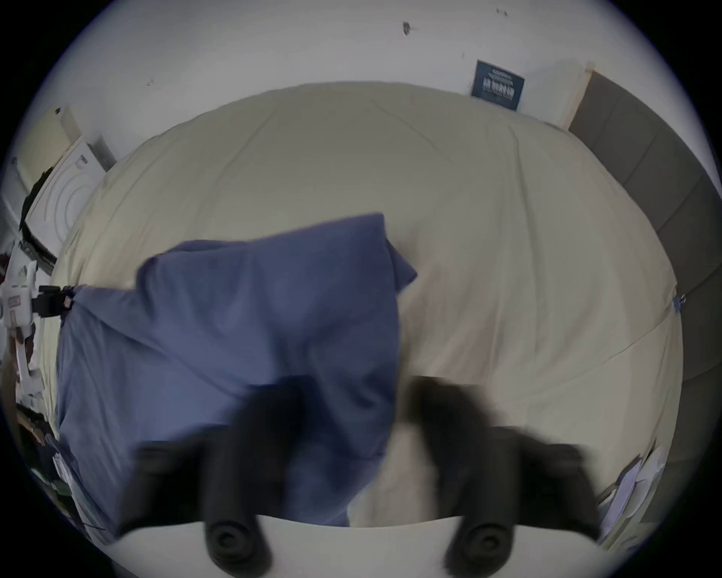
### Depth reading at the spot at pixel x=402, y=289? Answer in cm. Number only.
13.2

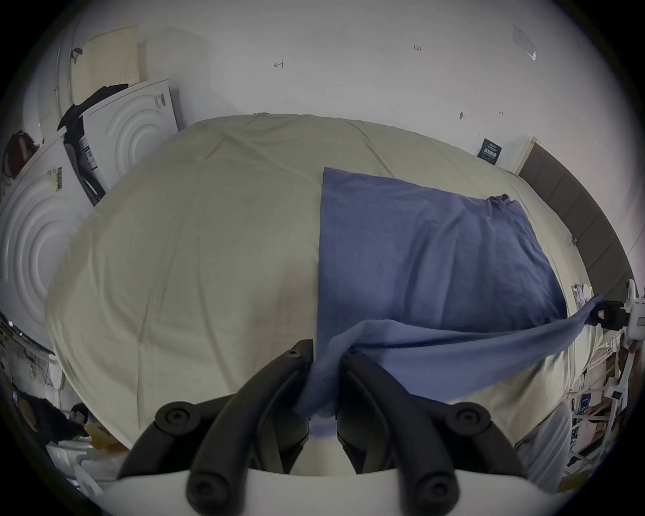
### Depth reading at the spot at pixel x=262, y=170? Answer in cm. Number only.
34.7

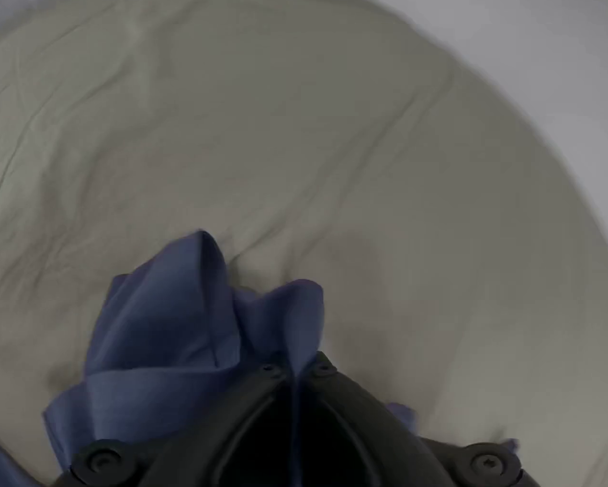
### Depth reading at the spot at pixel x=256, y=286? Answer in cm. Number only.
13.2

